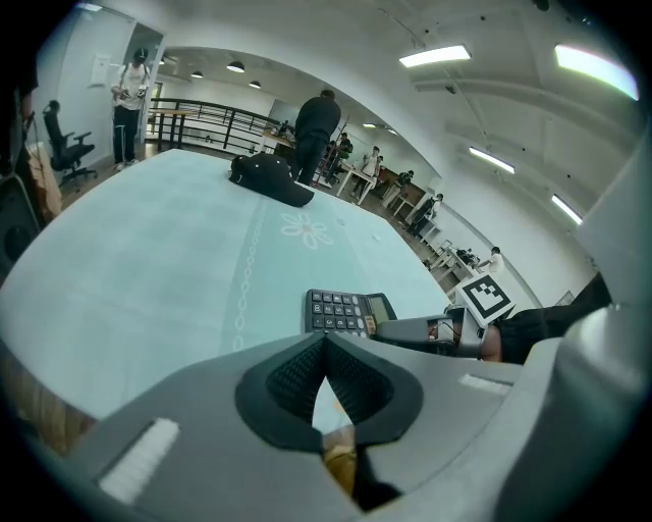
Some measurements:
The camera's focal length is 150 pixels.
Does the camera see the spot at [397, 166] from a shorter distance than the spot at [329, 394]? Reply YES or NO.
NO

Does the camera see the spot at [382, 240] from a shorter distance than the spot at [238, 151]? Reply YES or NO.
YES

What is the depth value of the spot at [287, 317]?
216 mm

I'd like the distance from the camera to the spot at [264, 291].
228 mm

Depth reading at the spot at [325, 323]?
211 mm

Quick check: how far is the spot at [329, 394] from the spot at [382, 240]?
589 mm

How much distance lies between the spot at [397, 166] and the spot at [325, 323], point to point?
7099 mm

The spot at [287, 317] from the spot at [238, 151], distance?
3946 mm

